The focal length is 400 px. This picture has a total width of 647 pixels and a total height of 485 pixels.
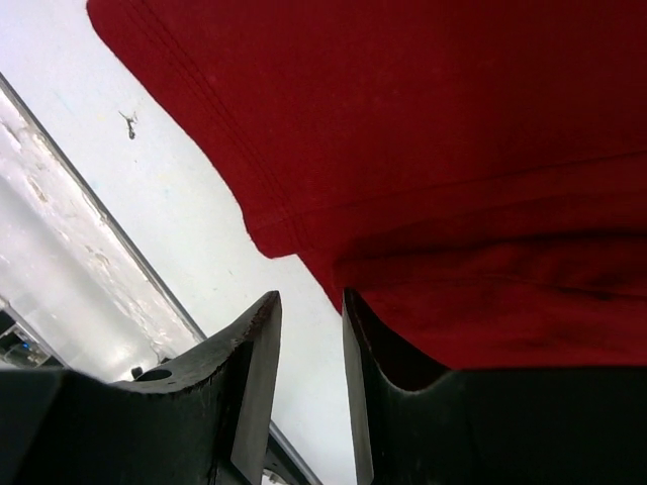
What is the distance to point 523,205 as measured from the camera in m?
0.108

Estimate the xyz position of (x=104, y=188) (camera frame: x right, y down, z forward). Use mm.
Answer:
(-124, -32, 223)

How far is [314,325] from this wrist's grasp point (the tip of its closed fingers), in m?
0.066

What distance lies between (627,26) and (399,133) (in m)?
0.053

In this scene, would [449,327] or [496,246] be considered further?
[449,327]

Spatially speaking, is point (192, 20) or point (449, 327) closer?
point (192, 20)

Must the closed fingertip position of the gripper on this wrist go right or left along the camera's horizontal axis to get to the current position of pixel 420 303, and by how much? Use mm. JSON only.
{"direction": "right", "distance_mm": 41}

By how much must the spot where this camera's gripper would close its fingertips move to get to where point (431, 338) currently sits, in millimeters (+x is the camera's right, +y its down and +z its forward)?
(47, 18, 10)

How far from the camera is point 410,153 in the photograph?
11.5 cm

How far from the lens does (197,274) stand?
236mm

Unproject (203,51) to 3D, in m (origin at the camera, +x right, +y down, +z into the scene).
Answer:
(-0.038, -0.061, 0.125)

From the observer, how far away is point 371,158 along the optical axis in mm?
122

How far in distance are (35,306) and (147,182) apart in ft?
1.448

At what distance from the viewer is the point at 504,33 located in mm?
87

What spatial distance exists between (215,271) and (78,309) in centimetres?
28.8

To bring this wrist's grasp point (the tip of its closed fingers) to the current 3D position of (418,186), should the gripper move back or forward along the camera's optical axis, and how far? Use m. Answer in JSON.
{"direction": "back", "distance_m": 0.029}

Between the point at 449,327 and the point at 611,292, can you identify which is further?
the point at 449,327

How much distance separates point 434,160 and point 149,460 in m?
0.097

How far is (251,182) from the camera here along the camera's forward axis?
0.501 feet

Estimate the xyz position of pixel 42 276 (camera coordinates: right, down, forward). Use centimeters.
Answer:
(-29.1, 3.2, 40.7)

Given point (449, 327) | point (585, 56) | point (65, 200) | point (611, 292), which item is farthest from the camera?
point (65, 200)

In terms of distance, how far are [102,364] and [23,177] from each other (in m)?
0.373

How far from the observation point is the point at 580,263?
0.110 metres

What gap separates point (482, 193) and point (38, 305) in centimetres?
57.0

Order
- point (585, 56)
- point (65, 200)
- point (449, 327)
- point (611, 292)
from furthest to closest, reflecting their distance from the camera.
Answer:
point (65, 200) > point (449, 327) > point (611, 292) > point (585, 56)

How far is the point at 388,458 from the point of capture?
0.199 ft

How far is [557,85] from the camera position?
0.088 m
